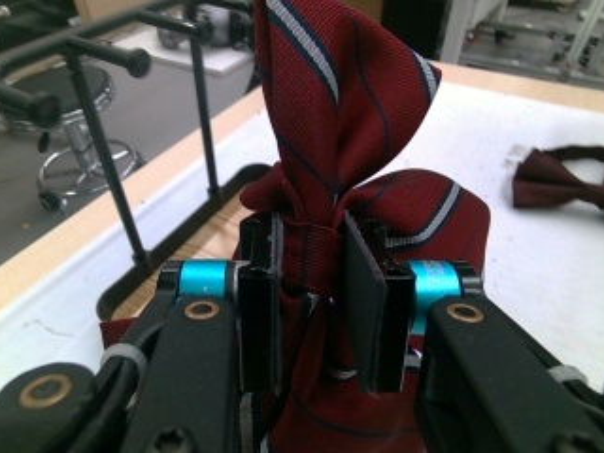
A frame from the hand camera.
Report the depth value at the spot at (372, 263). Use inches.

3.1

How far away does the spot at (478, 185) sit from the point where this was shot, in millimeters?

413

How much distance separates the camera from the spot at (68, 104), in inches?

41.1

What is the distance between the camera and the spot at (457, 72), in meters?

0.637

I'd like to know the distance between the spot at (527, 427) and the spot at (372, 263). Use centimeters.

3.7

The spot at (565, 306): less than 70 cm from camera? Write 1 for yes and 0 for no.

1

